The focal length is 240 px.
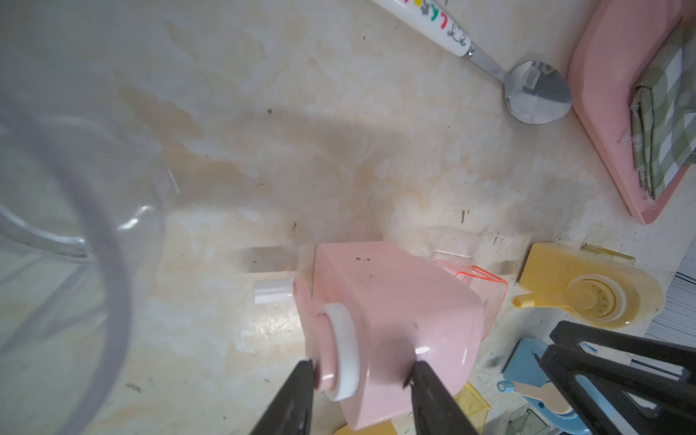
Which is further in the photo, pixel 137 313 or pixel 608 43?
pixel 608 43

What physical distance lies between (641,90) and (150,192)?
1.313 ft

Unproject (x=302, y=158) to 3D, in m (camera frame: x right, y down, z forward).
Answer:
(-0.026, -0.032, 0.129)

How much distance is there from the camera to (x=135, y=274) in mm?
112

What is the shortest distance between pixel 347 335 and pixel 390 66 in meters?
0.130

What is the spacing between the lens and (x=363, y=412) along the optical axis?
9.0cm

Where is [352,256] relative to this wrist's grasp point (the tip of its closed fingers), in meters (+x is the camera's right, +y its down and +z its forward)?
(0.000, -0.034, 0.037)

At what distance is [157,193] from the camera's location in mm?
107

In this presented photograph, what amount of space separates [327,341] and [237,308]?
0.075 meters

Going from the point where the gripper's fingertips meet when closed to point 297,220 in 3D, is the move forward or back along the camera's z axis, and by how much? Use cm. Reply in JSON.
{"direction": "forward", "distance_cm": 4.2}

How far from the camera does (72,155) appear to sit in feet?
0.304

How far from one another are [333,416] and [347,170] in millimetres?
184

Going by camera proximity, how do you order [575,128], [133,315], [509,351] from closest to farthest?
[133,315] < [575,128] < [509,351]

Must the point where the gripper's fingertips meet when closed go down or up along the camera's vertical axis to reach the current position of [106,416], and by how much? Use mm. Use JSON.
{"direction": "down", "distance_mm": 43}

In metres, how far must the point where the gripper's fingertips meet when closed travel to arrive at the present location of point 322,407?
0.127

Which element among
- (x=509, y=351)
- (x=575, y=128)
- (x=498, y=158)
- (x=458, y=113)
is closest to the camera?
(x=458, y=113)

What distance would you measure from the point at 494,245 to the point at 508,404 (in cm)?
26.4

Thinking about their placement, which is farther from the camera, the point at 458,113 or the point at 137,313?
the point at 458,113

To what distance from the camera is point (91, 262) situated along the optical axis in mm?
104

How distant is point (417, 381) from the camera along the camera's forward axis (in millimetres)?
83

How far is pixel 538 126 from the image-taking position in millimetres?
199

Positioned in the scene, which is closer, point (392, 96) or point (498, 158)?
point (392, 96)

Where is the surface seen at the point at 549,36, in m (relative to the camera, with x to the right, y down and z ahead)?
(0.142, -0.127, 0.176)

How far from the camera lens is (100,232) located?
0.103m

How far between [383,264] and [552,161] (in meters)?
0.203

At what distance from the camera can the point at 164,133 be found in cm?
10.2

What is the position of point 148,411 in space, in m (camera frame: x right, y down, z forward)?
(-0.113, 0.097, 0.134)
